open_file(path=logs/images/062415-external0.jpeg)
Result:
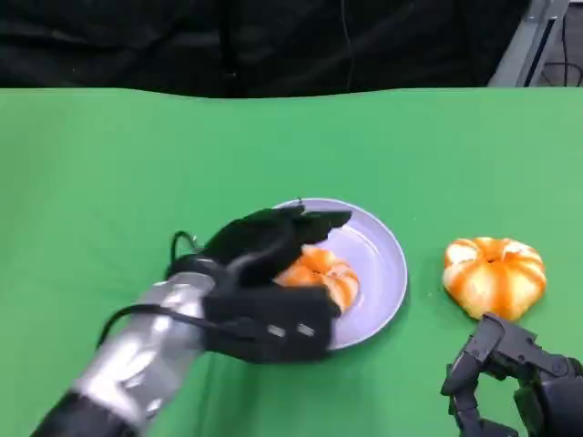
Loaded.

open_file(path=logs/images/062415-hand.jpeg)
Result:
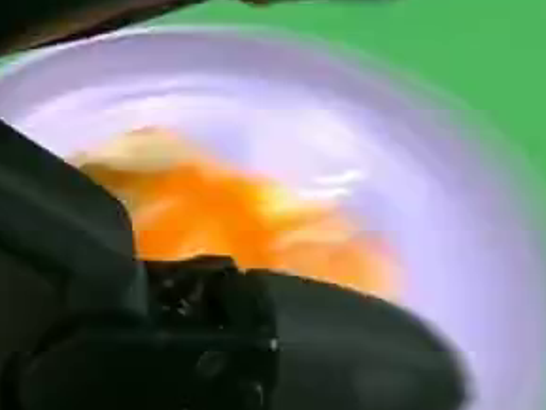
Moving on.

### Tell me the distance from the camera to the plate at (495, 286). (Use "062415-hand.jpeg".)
22.7 cm

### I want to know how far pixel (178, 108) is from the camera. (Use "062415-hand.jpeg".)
27.2 cm

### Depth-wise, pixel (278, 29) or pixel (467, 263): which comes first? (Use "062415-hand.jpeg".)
pixel (467, 263)

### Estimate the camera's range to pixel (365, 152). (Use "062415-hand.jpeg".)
26.6 cm

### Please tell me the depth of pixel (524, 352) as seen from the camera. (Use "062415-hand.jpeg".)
20.9 cm

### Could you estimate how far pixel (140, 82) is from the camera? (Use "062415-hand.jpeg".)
27.2 cm

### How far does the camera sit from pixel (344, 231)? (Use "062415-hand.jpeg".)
24.2 cm

